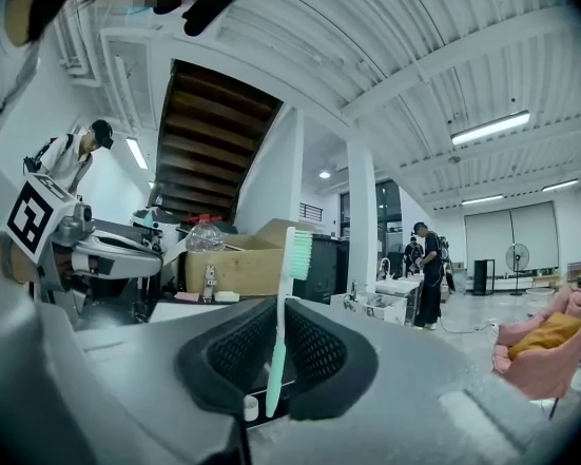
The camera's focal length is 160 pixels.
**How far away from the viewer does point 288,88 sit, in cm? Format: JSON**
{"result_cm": 116.8}

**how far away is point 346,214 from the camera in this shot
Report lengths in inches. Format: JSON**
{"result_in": 235.3}

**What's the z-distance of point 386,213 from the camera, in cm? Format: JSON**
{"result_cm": 508.4}

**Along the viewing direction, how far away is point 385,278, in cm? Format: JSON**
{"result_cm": 219.9}

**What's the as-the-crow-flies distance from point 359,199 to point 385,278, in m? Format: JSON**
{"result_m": 1.358}

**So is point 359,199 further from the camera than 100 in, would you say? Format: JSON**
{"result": false}

